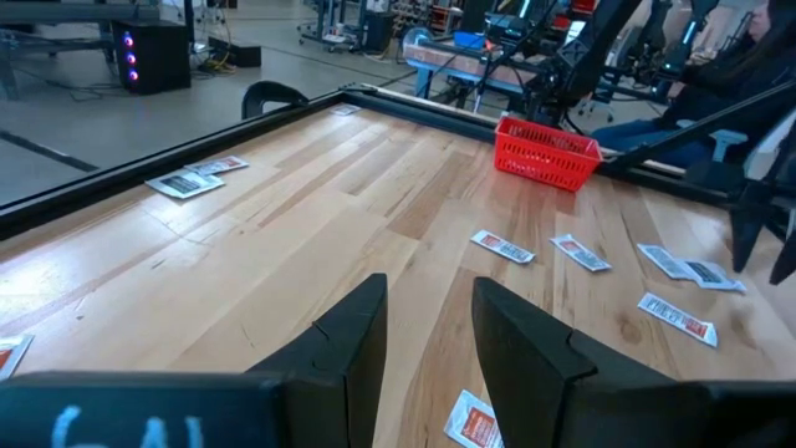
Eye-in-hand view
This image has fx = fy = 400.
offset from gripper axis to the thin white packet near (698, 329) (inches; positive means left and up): (-10, -6)
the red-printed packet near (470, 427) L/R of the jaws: right
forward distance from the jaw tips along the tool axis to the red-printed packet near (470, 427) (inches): 3
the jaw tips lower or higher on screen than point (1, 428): higher
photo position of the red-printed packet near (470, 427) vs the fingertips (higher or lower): lower
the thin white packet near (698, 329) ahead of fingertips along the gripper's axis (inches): 8
